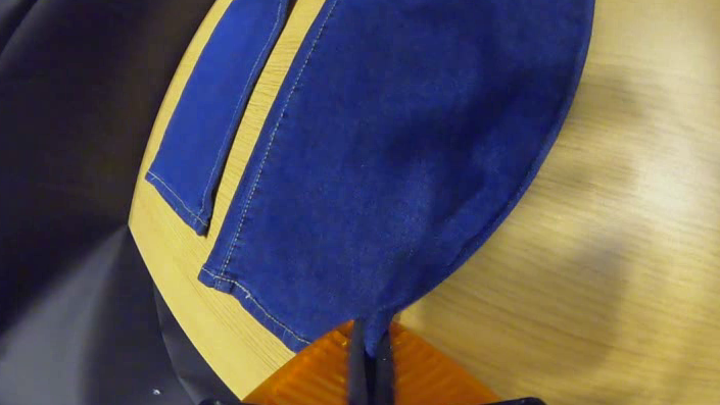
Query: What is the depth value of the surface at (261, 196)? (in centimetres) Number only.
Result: 21.0
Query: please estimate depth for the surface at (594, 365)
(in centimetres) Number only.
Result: 9.4
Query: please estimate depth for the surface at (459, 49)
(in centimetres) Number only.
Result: 14.2
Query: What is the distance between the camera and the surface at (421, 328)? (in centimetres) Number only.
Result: 14.3
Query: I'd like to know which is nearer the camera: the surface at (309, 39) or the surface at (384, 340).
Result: surface at (384, 340)
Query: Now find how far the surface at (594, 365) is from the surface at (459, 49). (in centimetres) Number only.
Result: 18.0
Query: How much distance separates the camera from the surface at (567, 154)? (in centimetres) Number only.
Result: 11.4
